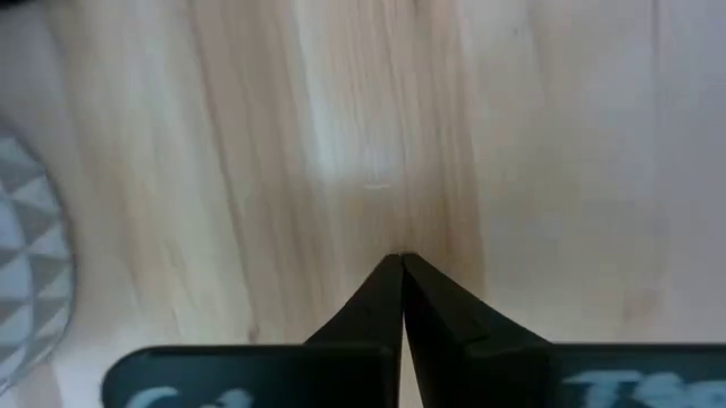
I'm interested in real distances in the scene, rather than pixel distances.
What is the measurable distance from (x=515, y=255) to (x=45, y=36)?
0.164 meters

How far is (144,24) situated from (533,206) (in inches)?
5.01

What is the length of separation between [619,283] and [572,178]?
0.031 meters

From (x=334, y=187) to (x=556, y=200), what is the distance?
0.061 metres

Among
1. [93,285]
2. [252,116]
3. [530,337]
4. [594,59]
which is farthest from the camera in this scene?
[93,285]

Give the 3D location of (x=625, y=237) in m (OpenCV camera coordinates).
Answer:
(0.067, 0.008, 0.095)

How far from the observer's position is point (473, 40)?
0.307 feet

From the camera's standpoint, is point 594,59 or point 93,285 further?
point 93,285

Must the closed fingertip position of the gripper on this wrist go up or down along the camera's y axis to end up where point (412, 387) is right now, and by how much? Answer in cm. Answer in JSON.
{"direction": "down", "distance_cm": 3.8}

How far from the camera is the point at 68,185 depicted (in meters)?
0.131

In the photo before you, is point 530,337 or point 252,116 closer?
point 530,337

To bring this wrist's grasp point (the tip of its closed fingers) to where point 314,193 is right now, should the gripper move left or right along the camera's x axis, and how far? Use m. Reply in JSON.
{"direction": "left", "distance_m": 0.026}

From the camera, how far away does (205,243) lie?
4.84 inches

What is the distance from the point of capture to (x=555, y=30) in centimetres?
8.9

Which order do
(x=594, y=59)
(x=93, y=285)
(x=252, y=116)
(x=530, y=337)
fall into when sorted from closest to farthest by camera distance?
1. (x=530, y=337)
2. (x=594, y=59)
3. (x=252, y=116)
4. (x=93, y=285)

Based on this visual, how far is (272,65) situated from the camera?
106mm

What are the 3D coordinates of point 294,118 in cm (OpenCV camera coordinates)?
(-2.1, -2.6, 10.8)

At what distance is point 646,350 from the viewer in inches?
1.37

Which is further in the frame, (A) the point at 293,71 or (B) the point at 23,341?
(B) the point at 23,341

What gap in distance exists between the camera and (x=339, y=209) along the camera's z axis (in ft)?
0.361

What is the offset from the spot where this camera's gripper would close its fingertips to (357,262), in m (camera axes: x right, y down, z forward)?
(-0.013, -0.003, 0.003)

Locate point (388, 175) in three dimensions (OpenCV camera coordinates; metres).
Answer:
(0.006, -0.009, 0.105)

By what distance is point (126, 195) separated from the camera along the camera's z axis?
126 millimetres

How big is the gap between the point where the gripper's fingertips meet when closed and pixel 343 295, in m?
0.020

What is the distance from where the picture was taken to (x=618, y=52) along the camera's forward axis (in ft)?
0.286

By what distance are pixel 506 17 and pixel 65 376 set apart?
0.208 meters
